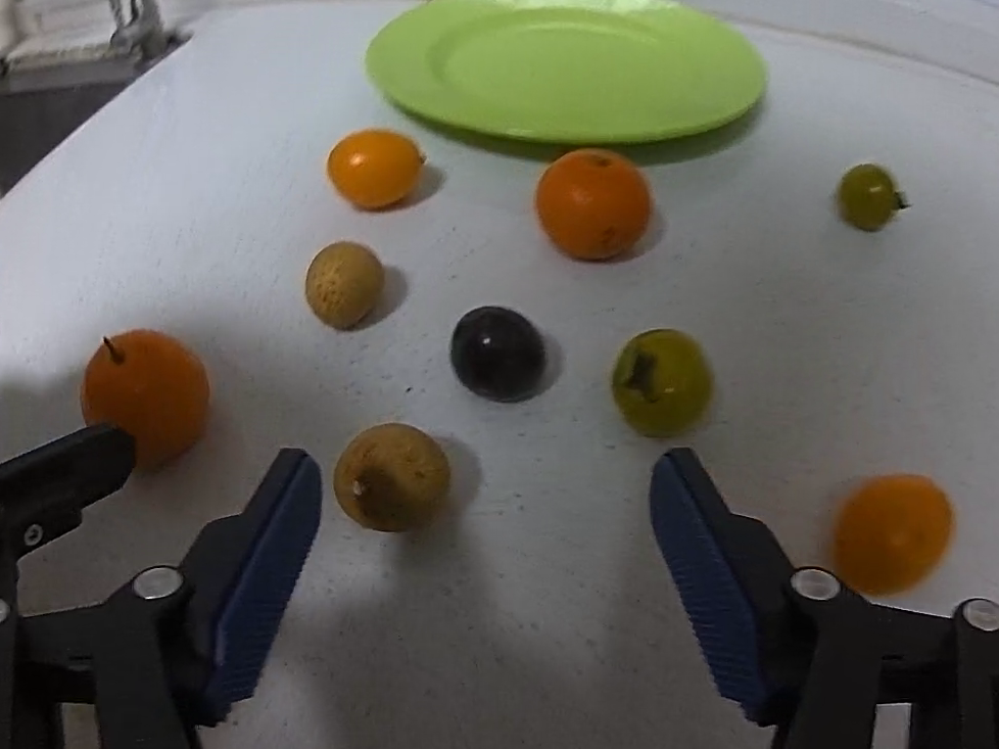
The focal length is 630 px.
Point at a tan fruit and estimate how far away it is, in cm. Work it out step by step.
Position in the image: (393, 472)
Edges: (345, 449), (439, 507)
Size in the image = sqrt((439 - 345)^2 + (507 - 449)^2) = 110 px
Physical size: about 2.6 cm
Depth = focal length * physical size / size in the image = 630 * 2.6 / 110 = 14.9 cm
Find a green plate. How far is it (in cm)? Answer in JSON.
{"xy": [553, 62], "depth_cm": 33.9}
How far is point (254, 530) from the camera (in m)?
0.09
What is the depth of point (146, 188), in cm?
27.8
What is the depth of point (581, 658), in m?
0.13
